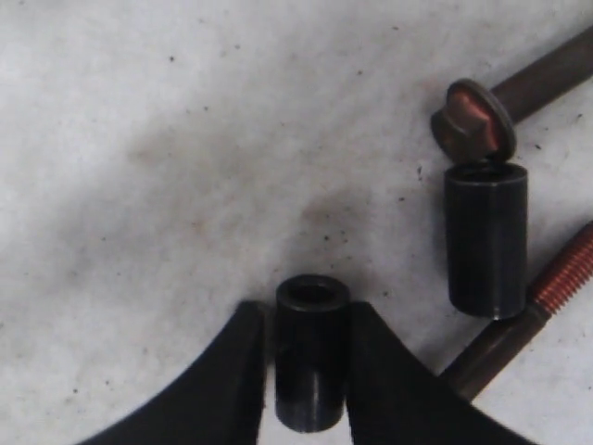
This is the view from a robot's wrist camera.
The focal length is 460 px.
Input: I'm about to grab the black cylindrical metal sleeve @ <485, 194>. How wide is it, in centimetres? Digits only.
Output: 1.7
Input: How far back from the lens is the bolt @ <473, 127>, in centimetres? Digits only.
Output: 9.4
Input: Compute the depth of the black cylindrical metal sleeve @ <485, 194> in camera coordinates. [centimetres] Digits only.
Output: 9.9
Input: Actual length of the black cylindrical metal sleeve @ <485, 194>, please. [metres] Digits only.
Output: 0.036
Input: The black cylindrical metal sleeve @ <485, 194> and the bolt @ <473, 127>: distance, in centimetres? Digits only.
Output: 1.5
